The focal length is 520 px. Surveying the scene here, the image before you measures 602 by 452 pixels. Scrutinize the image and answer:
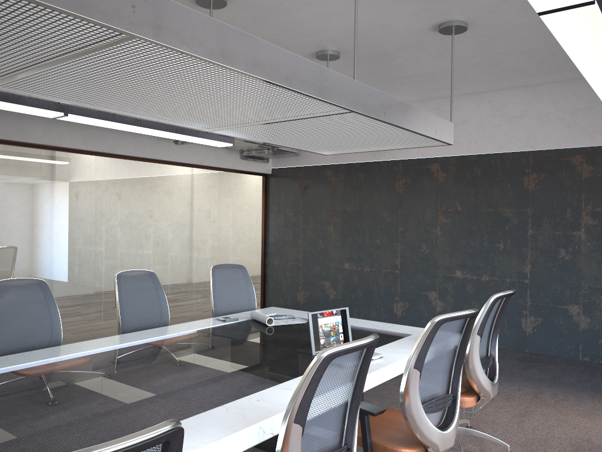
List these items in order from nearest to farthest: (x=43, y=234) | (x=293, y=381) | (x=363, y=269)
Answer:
(x=293, y=381) → (x=43, y=234) → (x=363, y=269)

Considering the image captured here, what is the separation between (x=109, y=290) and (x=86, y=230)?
33.6 inches

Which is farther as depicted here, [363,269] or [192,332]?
[363,269]

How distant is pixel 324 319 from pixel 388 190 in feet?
15.6

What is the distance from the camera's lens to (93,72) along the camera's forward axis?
8.52 feet

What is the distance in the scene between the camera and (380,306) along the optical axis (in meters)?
7.86

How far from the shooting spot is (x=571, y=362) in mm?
6088

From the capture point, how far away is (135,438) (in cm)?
101

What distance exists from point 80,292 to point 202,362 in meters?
4.03

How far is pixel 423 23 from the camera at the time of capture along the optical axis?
458 centimetres

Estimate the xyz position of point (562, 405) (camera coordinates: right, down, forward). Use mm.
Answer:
(2327, 1590, 4632)

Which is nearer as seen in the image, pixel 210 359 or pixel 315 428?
pixel 315 428

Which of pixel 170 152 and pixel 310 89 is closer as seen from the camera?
pixel 310 89

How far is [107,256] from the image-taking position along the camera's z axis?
6774 millimetres

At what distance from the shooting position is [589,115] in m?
6.18

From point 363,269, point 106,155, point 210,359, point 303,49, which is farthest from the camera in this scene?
point 363,269

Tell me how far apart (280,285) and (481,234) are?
3569 millimetres

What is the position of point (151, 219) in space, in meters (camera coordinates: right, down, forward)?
(-2.09, -0.09, 7.32)

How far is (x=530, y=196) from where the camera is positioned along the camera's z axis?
6576 millimetres

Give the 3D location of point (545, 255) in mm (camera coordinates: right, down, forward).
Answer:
(3031, 361, 6468)

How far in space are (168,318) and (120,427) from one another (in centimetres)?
239

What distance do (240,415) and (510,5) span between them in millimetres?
3772

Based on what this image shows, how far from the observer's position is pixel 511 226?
264 inches
